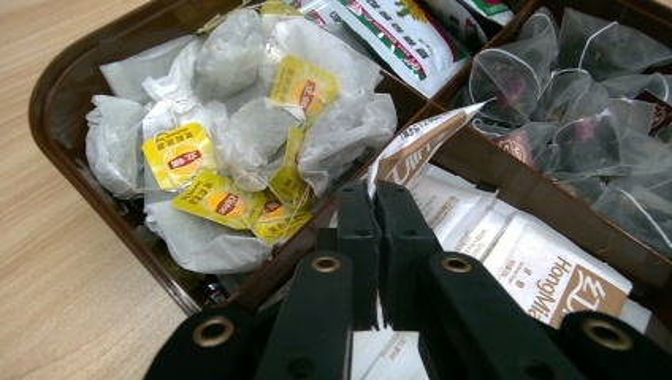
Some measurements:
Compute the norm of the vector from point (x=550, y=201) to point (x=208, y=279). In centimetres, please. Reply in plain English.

My estimate is 14.3 cm.

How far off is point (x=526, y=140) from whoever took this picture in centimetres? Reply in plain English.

I'd say 16.1 cm.

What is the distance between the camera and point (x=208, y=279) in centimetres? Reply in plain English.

Point (x=208, y=279) sits about 12.5 cm away.

